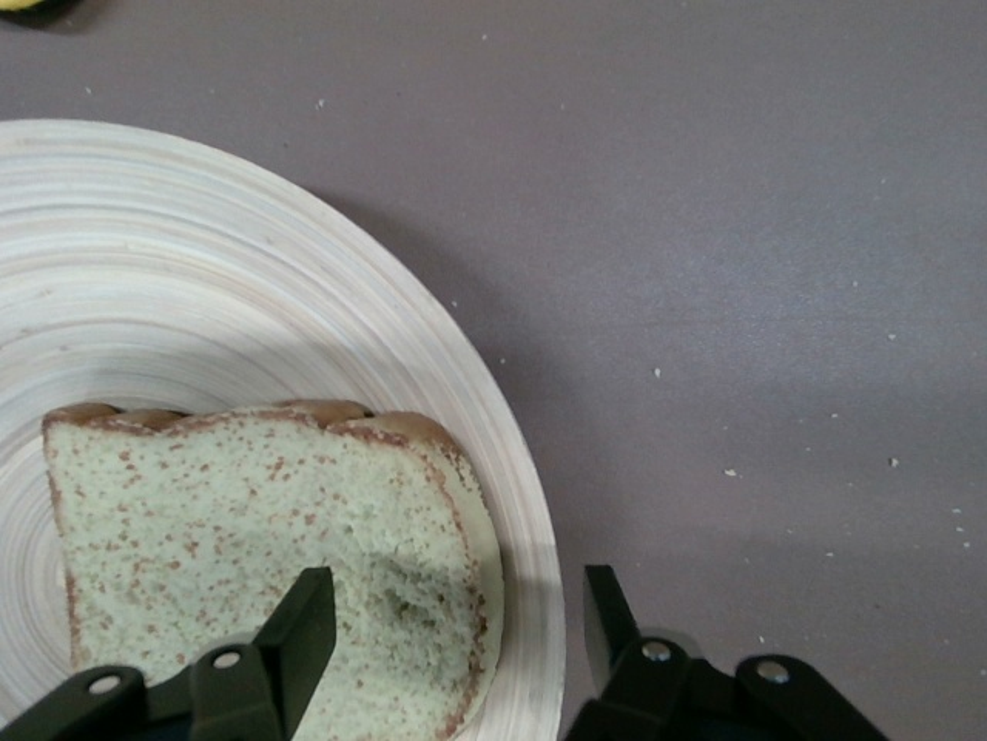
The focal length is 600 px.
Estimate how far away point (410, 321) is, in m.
0.176
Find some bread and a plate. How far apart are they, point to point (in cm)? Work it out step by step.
Bread: pixel (233, 510), depth: about 17.9 cm
Plate: pixel (233, 263), depth: about 18.5 cm
Difference in the image plane: about 7.6 cm
Depth difference = 18.5 - 17.9 = 0.6 cm
Total distance = sqrt(difference in the image plane^2 + depth difference^2) = sqrt(7.6^2 + 0.6^2) = 7.6 cm
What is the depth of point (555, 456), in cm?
21.3
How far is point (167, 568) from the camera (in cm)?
18.2
